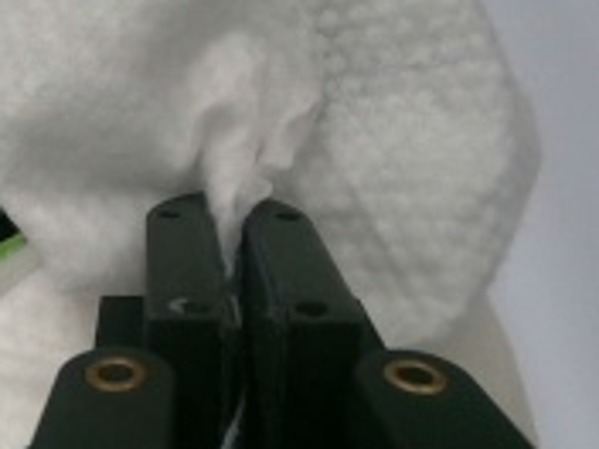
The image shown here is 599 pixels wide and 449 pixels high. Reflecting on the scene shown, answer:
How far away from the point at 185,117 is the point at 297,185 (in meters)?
0.02

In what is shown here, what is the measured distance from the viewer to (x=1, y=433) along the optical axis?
10.0 centimetres

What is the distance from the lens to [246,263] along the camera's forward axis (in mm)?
98

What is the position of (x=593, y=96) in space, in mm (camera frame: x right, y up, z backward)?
(112, 50, -317)

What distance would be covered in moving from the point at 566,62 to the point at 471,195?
225 millimetres

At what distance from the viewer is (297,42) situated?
0.386 feet

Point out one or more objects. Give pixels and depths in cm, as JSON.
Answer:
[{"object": "white textured wet wipe", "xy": [243, 11], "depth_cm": 11.1}]

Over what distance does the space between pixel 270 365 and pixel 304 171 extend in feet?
0.17

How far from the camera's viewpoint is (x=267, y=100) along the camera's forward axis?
0.12 meters

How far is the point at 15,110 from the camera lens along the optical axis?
0.10 metres

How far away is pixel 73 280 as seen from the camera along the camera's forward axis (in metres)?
0.11

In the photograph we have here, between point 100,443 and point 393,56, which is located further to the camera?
point 393,56

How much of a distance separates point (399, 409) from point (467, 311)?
0.06 meters

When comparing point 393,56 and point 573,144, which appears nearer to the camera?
point 393,56

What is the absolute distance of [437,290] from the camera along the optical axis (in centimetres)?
12.3

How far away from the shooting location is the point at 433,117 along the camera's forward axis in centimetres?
12.6

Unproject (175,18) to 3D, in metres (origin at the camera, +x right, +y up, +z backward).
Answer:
(-0.017, 0.029, -0.101)

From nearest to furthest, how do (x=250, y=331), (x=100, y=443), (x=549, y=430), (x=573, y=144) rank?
1. (x=100, y=443)
2. (x=250, y=331)
3. (x=549, y=430)
4. (x=573, y=144)
